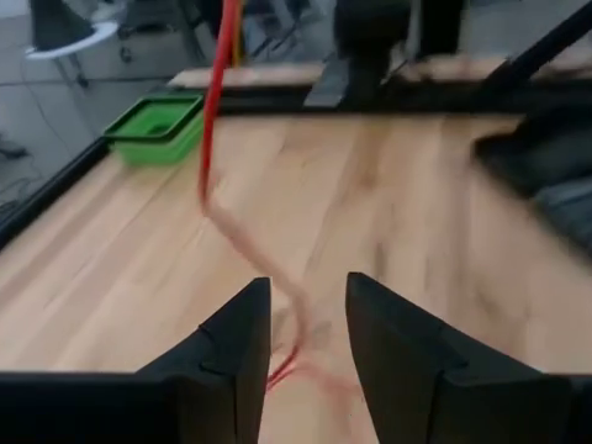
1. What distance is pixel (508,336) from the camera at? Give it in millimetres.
285 millimetres
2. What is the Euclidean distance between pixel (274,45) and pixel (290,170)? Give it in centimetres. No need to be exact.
202 centimetres
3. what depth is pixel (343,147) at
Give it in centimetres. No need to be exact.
50 centimetres
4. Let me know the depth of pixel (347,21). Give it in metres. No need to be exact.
0.46 metres
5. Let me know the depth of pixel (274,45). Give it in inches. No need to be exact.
89 inches
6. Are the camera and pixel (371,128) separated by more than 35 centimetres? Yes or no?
Yes
